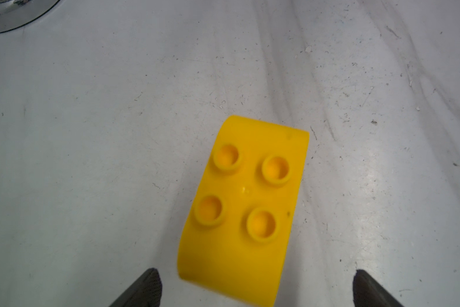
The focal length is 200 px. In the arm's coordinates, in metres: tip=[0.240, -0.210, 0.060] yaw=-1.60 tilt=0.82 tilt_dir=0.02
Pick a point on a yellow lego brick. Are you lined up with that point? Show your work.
Yellow lego brick: at (238, 225)
Going straight down, the gripper lands at: (262, 268)
Offset right in the image: about -0.006 m
Offset up in the image: about 0.020 m
Image right, in the arm's axes = (cos(yaw), sin(yaw)) = (cos(-1.60), sin(-1.60)) = (-0.029, -1.000)
Image up, in the arm's axes = (-sin(yaw), cos(yaw)) = (1.000, -0.029)
Move = offset right * image right + offset up * image up = -0.006 * (-0.029, -1.000) + 0.020 * (1.000, -0.029) = (0.020, 0.005) m
New position = tip + move = (0.240, -0.210) + (0.020, 0.005) = (0.260, -0.205) m
Length of the move = sqrt(0.020^2 + 0.005^2) = 0.021 m
Lined up (within 0.02 m)? 0.021 >= 0.02, so no
